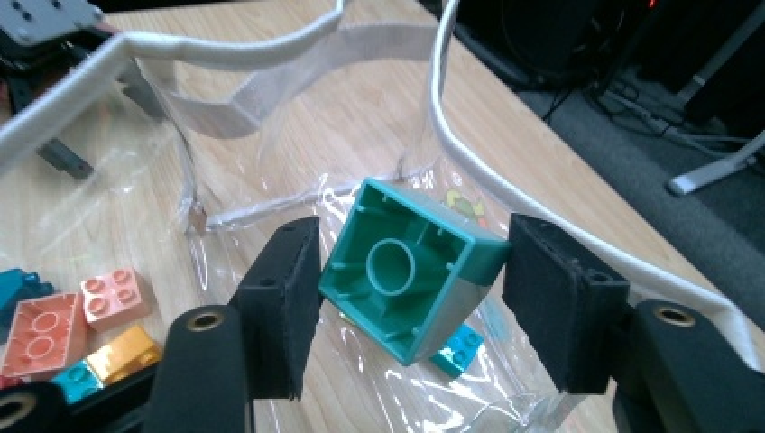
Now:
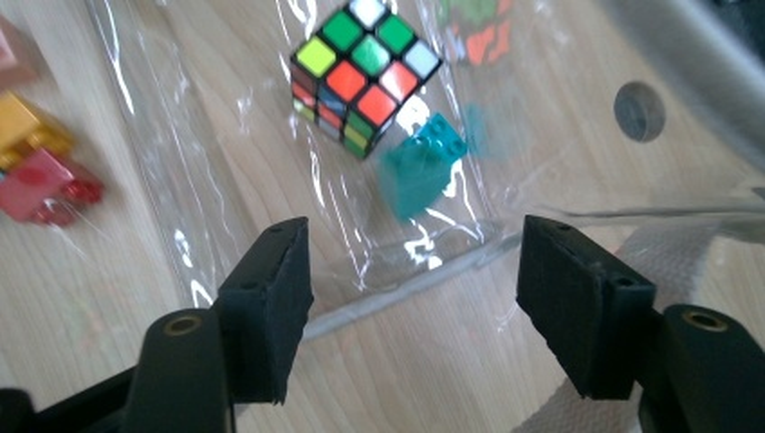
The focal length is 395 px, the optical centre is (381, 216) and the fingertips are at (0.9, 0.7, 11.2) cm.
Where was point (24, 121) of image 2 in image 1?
[140, 346]
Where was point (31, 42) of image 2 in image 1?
[150, 287]
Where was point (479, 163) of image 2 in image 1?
[500, 345]
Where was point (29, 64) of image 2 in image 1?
[147, 303]
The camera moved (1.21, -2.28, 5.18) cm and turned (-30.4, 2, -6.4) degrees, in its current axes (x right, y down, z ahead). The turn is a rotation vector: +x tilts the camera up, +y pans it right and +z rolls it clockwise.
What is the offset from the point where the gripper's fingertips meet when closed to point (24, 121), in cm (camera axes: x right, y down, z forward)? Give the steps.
Match in image 1: (140, 346)
Lens distortion: small
Without the rotation = (140, 346) rotated by (30.4, -2, 6.4) degrees = (122, 103)
Disparity in x = 122 - 24 = 98 px
Pixels from centre = 122 - 381 = -259 px
Depth = (focal length * move right - pixels from centre * move ahead) / disparity = (395 * 1.21 - (-259) * 5.18) / 98 = (477.95 - (-1341.62)) / 98 = 1819.57 / 98 = 18.6 cm
Right of the camera ≈ -17.0 cm
Down from the camera ≈ -4.5 cm
From the fingertips = (right, down, depth) - fingertips = (-17.0, -4.5, 18.6) - (0.9, 0.7, 11.2) = (-17.9, -5.2, 7.4) cm
Between the fingers? no
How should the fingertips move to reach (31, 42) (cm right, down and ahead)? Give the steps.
Match in image 1: (150, 287)
Lens distortion: small
Without the rotation = (150, 287) rotated by (30.4, -2, 6.4) degrees = (120, 39)
Disparity in x = 120 - 31 = 89 px
Pixels from centre = 120 - 381 = -261 px
Depth = (focal length * move right - pixels from centre * move ahead) / disparity = (395 * 1.21 - (-261) * 5.18) / 89 = (477.95 - (-1351.98)) / 89 = 1829.93 / 89 = 20.6 cm
Right of the camera ≈ -18.4 cm
Down from the camera ≈ -9.2 cm
From the fingertips = (right, down, depth) - fingertips = (-18.4, -9.2, 20.6) - (0.9, 0.7, 11.2) = (-19.3, -9.9, 9.4) cm
Between the fingers? no
